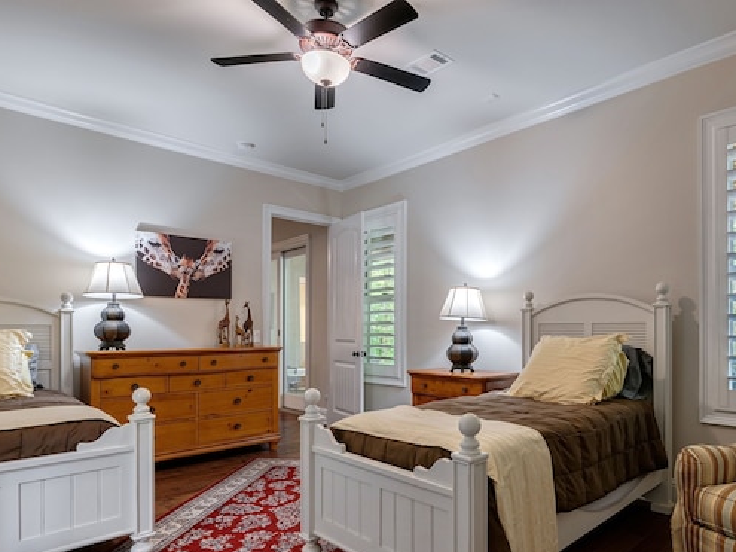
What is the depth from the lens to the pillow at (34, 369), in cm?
314.2
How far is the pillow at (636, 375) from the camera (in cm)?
288.3
